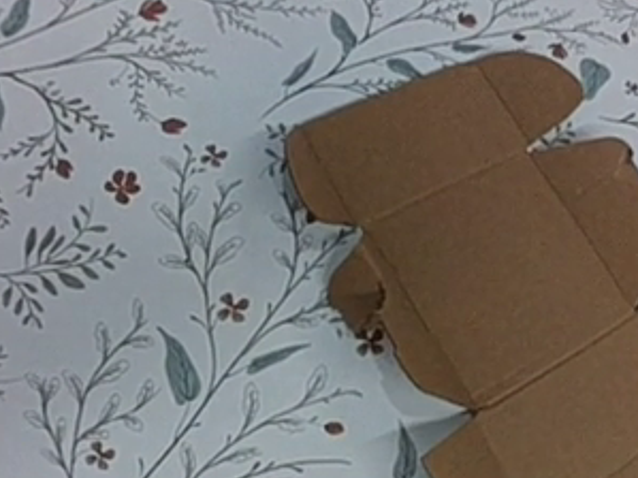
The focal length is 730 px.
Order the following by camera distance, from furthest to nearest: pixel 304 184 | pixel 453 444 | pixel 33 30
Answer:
pixel 33 30 → pixel 304 184 → pixel 453 444

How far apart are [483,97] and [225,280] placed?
0.17 m

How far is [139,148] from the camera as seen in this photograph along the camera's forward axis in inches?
13.54

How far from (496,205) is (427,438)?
12.0 centimetres

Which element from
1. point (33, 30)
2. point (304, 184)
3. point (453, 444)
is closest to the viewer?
point (453, 444)

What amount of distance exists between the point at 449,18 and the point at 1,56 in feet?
0.81

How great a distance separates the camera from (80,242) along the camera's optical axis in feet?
1.06

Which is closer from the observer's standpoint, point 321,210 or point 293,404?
point 293,404

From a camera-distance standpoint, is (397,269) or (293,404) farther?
(397,269)

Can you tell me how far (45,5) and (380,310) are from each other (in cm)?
24.5

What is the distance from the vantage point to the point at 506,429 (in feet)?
1.02

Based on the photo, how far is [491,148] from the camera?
363 mm

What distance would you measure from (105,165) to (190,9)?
0.332ft

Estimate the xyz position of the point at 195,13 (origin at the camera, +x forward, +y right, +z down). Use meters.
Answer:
(0.376, -0.067, -0.121)

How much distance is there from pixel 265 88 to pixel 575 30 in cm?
18.9

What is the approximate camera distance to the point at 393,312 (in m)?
0.32

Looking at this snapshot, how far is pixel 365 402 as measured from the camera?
31.2cm

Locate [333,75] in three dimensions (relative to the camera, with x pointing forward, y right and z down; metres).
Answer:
(0.371, 0.007, -0.084)

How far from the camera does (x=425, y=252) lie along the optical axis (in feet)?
1.11

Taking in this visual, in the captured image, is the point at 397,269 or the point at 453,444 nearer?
the point at 453,444

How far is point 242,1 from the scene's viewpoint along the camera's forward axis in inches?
15.05

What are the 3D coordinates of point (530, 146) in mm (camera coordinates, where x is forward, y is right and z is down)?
(369, 110, -50)

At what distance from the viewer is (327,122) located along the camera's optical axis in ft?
1.17
